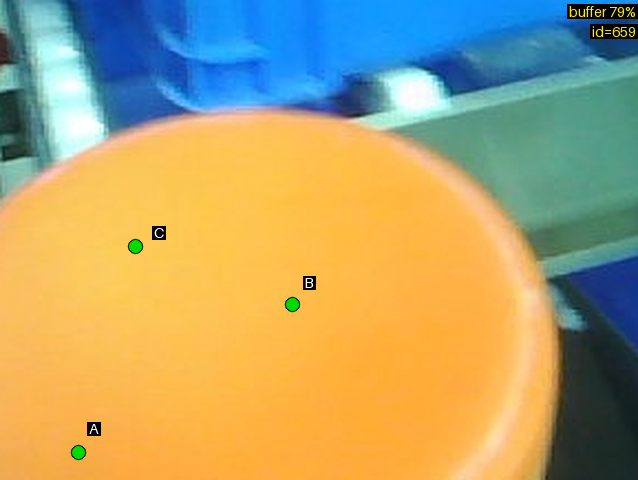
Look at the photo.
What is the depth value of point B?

82 mm

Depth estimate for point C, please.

86 mm

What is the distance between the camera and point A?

75 mm

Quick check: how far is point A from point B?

18 mm

